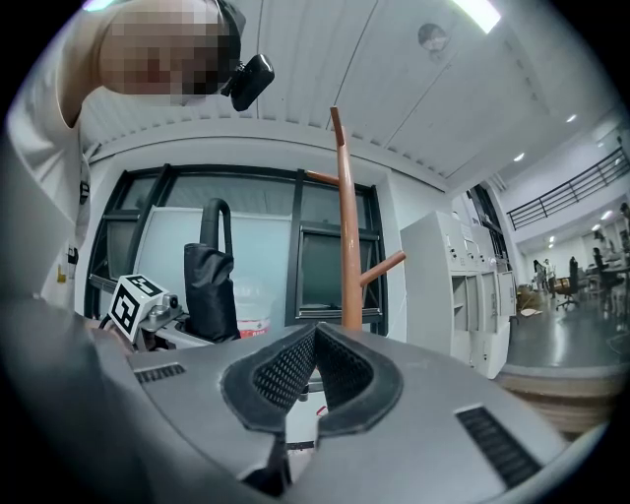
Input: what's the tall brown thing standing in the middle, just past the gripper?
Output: A wooden coat stand
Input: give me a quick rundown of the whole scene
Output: It's a fisheye view inside a bright white room, with a grey gripper at the bottom and a brown peg stand in front of dark-framed windows. A person with a blurred face leans in at the upper left, near a black fabric item and a black-and-white marker block. Off to the right are pale cabinets and an open area with a railing above and office chairs below.
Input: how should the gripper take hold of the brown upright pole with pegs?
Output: Close the jaws around a bare stretch of the main pole, clear of the pegs, and keep it upright.
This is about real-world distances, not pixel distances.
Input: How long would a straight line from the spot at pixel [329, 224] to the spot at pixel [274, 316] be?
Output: 3.4 feet
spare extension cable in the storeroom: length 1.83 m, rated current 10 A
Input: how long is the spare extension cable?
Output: The spare extension cable is 1.83 m long.
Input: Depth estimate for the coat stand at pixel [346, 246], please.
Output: 0.8 feet
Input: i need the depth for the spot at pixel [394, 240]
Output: 4.5 feet
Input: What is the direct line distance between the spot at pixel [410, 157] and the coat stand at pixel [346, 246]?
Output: 7.2 feet
